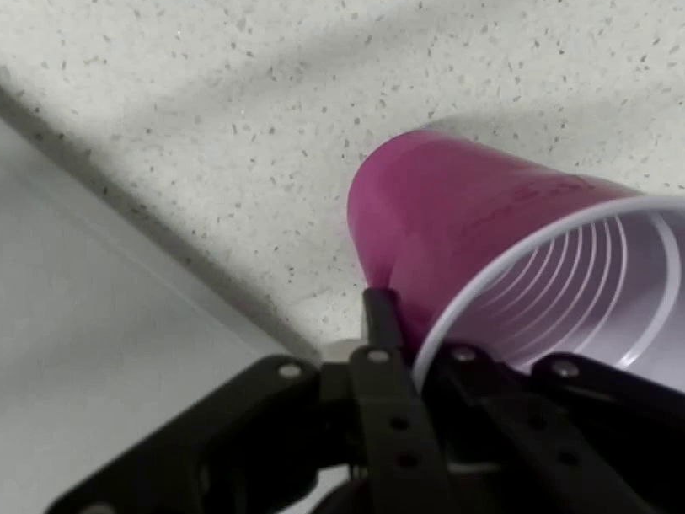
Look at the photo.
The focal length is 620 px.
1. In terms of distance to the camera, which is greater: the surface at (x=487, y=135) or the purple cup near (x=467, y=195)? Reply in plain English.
Measured from the camera, the farther of the surface at (x=487, y=135) and the purple cup near (x=467, y=195) is the surface at (x=487, y=135).
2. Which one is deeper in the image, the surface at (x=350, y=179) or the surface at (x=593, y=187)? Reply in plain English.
Of the surface at (x=593, y=187) and the surface at (x=350, y=179), the one with the larger depth is the surface at (x=350, y=179).
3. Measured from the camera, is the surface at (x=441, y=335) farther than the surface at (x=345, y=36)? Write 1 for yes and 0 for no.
0
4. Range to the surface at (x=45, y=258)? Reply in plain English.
Relative to the camera, the surface at (x=45, y=258) sits at a depth of 23.5 cm.
